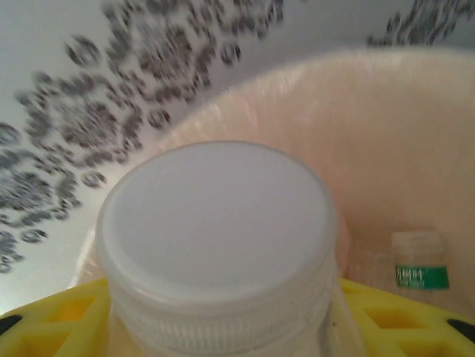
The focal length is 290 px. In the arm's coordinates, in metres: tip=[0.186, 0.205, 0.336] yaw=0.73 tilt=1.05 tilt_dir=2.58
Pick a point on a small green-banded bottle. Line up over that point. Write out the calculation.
Small green-banded bottle: at (421, 268)
Going straight down, the gripper lands at: (235, 287)
Gap right in the picture ≈ 0.076 m
Gap up in the picture ≈ 0.045 m
Picture right, in the arm's axes = (cos(yaw), sin(yaw)) = (cos(0.73), sin(0.73)) = (0.745, 0.667)
Picture up, in the arm's axes = (-sin(yaw), cos(yaw)) = (-0.667, 0.745)
Move = gap right · picture right + gap up · picture up = 0.076 · (0.745, 0.667) + 0.045 · (-0.667, 0.745) = (0.027, 0.084) m
Target = tip + move = (0.186, 0.205) + (0.027, 0.084) = (0.213, 0.289) m
Length of the move = √(0.027² + 0.084²) = 0.088 m
Lined up before moving (within 0.02 m)? 0.088 ≥ 0.02, so no
